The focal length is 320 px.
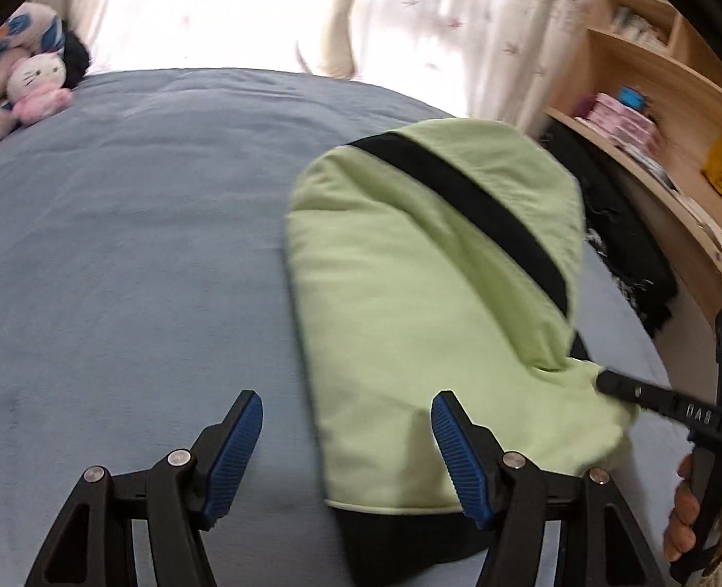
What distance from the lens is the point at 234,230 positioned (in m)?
0.268

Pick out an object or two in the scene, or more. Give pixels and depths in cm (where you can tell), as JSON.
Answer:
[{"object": "grey-blue bed", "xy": [115, 257], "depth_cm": 20.4}, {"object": "green-and-black garment", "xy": [427, 298]}, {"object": "plush toy", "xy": [38, 90]}]

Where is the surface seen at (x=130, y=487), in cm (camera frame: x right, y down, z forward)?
(-6.1, 5.1, 5.5)

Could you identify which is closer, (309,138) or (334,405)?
(334,405)

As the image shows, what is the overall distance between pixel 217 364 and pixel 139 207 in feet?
0.676

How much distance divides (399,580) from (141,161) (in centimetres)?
48.7

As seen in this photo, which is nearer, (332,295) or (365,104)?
(332,295)

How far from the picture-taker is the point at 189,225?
25.6 centimetres

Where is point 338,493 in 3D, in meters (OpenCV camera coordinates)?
(-0.009, 0.091, 0.124)

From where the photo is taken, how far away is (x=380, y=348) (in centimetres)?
15.6

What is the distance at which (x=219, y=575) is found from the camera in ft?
0.308

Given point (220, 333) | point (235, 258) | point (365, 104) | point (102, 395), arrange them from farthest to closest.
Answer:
1. point (365, 104)
2. point (235, 258)
3. point (220, 333)
4. point (102, 395)

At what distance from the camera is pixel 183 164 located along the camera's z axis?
325 millimetres

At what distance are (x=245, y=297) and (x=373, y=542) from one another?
18.2 cm

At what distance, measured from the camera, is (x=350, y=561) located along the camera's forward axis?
120 mm

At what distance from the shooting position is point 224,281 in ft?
0.735

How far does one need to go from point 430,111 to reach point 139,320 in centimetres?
102.5

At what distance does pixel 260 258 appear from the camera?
25.2cm
